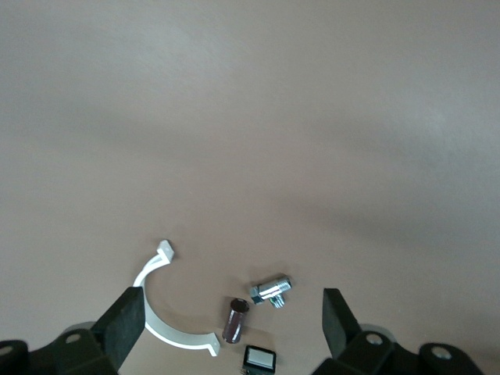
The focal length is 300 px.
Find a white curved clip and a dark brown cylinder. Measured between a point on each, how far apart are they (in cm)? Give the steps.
White curved clip: pixel (180, 339), depth ≈ 47.4 cm
Dark brown cylinder: pixel (231, 333), depth ≈ 44.4 cm
Difference across the image ≈ 8.7 cm
Depth difference = 47.4 − 44.4 = 3.0 cm
Total distance = √(difference across the image² + depth difference²) = √(8.7² + 3.0²) = 9.2 cm
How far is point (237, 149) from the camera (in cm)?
38.4
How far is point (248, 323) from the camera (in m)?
0.47
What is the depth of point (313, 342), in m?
0.47
